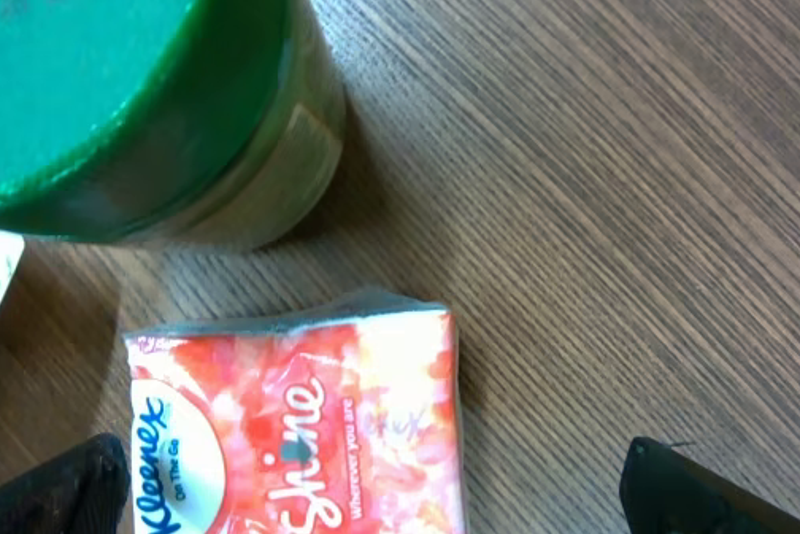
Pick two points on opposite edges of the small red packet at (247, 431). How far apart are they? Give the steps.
Physical size ≈ 6.4 cm
Edge pixels: (131, 437), (458, 422)
Size in the image = √((458 - 131)² + (437 - 422)²) = 327 px
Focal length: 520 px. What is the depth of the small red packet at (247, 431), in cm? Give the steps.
Depth = focal length × physical size / size in the image = 520 × 6.4 / 327 = 10.2 cm
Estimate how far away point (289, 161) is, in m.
0.091
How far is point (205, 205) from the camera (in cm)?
7.8
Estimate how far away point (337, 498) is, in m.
0.098
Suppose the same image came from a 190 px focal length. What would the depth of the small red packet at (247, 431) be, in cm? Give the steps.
Depth = focal length × physical size / size in the image = 190 × 6.4 / 327 = 3.7 cm
